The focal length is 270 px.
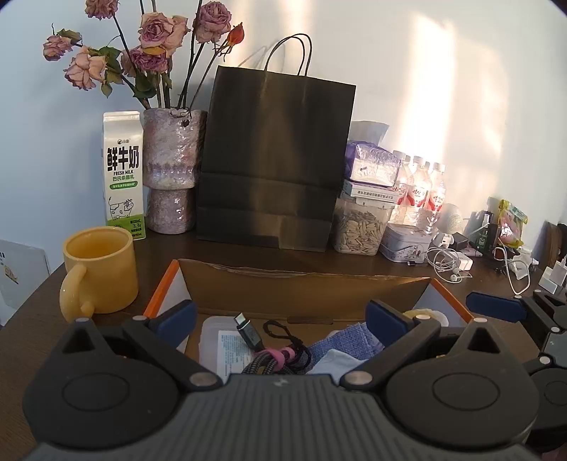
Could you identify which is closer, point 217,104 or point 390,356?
point 390,356

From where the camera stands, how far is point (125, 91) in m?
0.463

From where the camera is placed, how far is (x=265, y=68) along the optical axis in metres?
0.459

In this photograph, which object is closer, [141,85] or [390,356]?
[390,356]

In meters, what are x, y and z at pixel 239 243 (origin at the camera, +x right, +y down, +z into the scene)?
(-0.082, 0.013, 0.507)

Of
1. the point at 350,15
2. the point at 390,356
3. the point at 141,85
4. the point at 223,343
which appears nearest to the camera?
the point at 390,356

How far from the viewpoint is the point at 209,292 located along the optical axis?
11.45 inches

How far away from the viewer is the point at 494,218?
65.6cm

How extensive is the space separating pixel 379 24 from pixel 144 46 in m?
0.522

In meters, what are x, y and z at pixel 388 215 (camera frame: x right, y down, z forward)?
(0.220, -0.044, 0.513)

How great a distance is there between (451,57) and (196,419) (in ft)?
2.720

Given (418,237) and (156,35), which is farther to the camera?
(418,237)

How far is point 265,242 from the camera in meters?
0.510

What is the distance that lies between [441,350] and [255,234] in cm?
44.3

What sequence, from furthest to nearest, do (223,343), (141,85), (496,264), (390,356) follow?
(496,264)
(141,85)
(223,343)
(390,356)

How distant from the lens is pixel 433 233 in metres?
0.637

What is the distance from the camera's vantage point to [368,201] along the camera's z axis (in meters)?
0.474

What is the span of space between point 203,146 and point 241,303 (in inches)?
12.38

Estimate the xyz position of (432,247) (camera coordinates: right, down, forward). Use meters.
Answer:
(0.367, 0.026, 0.572)

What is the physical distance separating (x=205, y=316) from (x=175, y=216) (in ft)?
0.856

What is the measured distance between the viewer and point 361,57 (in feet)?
1.586

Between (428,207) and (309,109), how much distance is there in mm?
389

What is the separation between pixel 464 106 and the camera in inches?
21.11
